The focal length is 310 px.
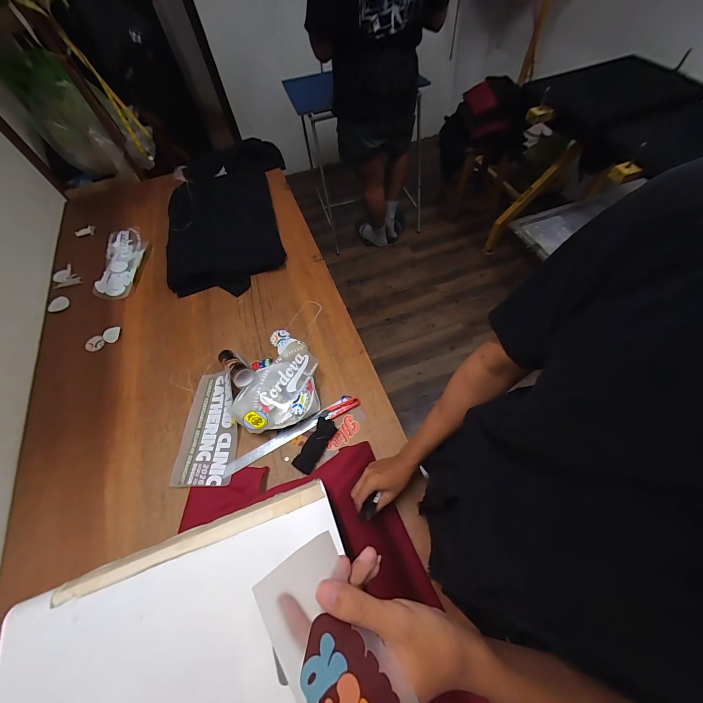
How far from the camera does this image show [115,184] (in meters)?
1.307

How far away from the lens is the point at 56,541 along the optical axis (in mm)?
673

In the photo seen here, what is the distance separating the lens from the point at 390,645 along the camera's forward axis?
0.214 m

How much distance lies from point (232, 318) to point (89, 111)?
100.1cm

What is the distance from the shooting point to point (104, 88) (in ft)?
3.652

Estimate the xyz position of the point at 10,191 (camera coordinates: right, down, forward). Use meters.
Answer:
(-1.229, -0.575, 1.127)

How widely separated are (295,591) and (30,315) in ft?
4.174

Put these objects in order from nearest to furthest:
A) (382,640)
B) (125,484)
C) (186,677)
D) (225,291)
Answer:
1. (382,640)
2. (186,677)
3. (125,484)
4. (225,291)

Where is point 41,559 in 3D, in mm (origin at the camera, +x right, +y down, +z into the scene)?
(-652, 438, 658)

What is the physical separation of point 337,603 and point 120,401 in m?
0.853

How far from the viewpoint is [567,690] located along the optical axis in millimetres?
235

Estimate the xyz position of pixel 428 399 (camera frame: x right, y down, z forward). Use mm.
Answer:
(391, 243, 1595)

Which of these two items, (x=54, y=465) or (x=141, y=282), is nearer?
(x=54, y=465)

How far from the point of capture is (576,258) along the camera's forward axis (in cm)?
27.4

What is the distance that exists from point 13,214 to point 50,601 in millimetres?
1308

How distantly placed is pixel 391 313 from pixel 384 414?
1.174 m

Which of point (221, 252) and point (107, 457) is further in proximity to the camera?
point (221, 252)

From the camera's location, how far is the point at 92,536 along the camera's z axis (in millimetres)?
669

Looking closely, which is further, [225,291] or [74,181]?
[74,181]

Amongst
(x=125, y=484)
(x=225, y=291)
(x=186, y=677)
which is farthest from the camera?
(x=225, y=291)

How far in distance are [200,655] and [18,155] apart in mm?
1723

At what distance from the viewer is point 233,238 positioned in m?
1.437

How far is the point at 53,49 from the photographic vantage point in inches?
39.27
